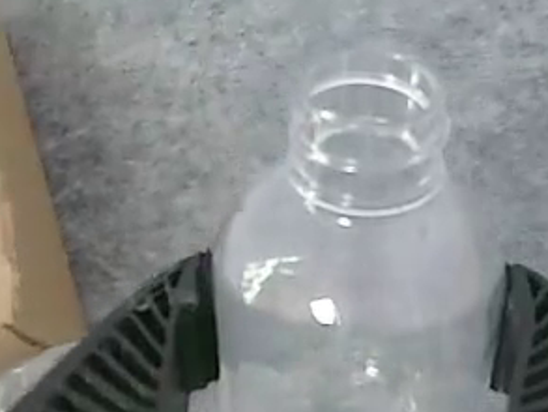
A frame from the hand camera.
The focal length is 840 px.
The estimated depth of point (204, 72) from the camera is 12 inches.
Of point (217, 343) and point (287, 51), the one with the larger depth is point (287, 51).
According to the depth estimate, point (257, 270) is 5 inches from the camera.
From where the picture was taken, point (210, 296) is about 5 inches away.
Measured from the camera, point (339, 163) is 5 inches away.
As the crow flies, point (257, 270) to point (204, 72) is 7 inches.
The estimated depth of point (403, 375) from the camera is 5 inches.
